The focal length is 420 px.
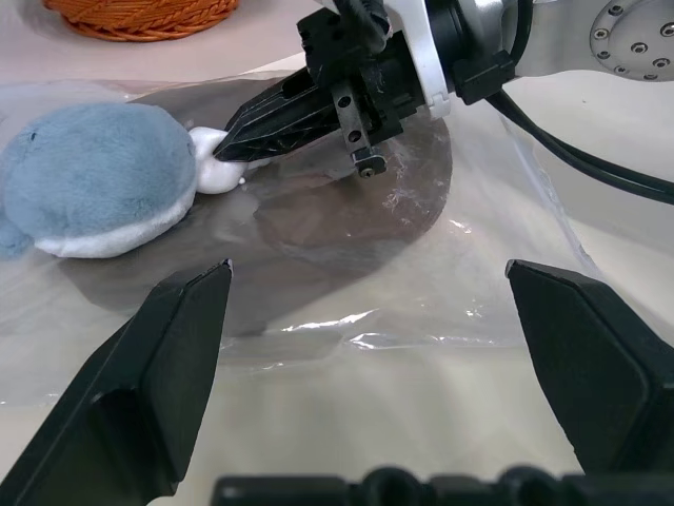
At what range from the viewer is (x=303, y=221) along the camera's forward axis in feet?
0.72

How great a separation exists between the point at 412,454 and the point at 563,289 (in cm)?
11.3

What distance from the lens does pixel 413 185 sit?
0.25m

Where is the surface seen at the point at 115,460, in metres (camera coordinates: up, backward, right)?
(-0.030, -0.060, -0.032)

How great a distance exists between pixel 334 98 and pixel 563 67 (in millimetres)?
109

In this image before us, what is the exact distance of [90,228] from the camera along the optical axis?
16.9cm

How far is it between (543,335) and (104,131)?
7.14 inches

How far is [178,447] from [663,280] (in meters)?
0.26

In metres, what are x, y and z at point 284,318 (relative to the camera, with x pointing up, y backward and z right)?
(-0.032, -0.199, -0.023)

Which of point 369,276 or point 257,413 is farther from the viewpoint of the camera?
point 369,276

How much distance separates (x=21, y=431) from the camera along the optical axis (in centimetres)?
16.5

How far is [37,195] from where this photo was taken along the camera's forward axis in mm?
164

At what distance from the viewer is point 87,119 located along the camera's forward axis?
17.7cm

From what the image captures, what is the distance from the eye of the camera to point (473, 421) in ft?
0.57

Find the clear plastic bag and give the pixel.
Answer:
(496, 264)

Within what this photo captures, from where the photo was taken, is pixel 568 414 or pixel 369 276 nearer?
pixel 568 414

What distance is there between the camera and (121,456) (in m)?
0.06
